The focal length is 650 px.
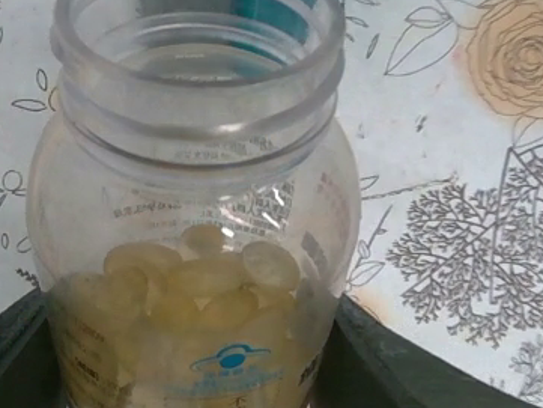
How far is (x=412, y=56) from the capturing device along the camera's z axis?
0.206 metres

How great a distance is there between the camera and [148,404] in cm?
9.1

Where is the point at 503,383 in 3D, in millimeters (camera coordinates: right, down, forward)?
(75, 59, 220)

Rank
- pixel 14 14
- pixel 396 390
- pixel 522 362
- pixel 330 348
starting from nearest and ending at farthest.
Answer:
pixel 396 390, pixel 330 348, pixel 14 14, pixel 522 362

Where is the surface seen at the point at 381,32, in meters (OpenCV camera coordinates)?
(0.033, -0.053, 0.205)

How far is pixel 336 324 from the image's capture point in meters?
0.117

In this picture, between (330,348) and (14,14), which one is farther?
(14,14)

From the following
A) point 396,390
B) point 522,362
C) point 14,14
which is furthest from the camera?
point 522,362

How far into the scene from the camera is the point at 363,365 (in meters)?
0.098

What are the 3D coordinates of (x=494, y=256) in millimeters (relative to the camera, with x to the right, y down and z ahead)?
(70, 17, 215)

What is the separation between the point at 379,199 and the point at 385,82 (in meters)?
0.037

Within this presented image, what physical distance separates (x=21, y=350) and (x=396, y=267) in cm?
14.1

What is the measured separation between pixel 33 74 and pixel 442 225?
0.139 metres

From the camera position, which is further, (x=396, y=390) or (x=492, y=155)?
(x=492, y=155)

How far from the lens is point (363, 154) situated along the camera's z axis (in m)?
0.209

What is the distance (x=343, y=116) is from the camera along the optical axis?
20.7 cm

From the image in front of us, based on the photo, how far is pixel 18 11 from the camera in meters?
0.197

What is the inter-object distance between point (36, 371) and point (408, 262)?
137mm

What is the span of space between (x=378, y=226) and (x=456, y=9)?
71 mm

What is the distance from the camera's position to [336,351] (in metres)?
0.115

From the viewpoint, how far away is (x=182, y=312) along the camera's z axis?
0.269ft

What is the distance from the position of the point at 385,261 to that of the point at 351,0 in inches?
3.24
